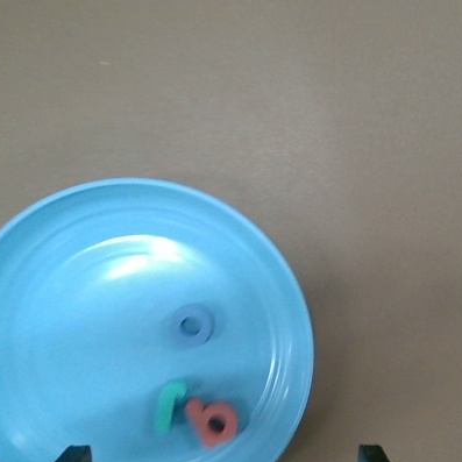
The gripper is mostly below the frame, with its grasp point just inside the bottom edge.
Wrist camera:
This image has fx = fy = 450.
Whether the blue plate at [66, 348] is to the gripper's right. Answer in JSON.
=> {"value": false}
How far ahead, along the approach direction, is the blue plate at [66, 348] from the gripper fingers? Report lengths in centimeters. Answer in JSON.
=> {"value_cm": 10.0}
